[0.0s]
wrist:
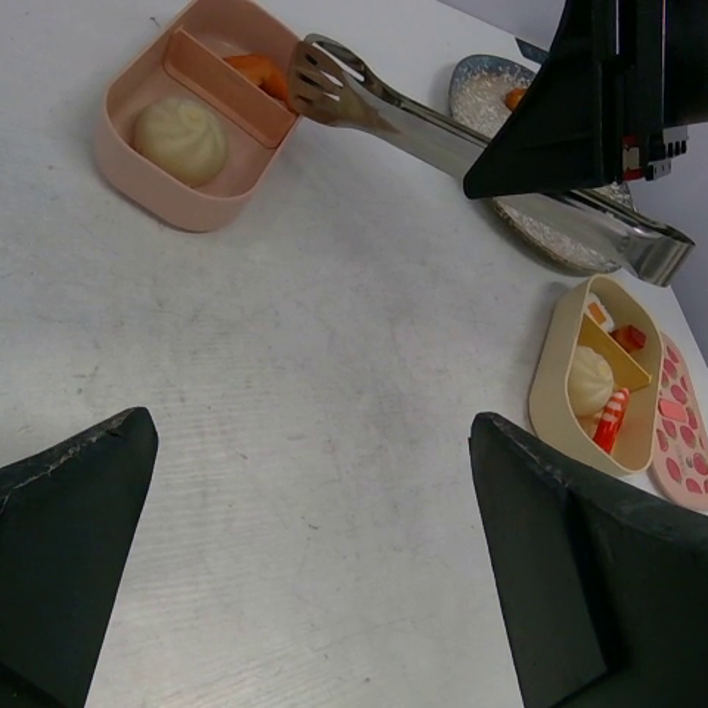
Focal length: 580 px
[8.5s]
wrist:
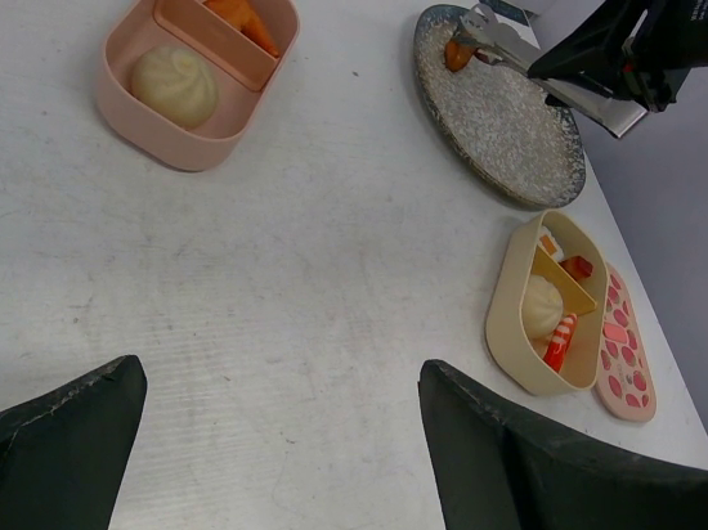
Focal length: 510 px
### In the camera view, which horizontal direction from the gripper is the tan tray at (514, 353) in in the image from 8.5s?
right

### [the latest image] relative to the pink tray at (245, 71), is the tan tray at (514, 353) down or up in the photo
down

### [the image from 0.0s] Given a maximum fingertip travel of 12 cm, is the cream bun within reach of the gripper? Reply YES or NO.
NO

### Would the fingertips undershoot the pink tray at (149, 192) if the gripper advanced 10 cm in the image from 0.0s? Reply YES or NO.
YES

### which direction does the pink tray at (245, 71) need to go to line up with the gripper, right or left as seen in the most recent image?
right

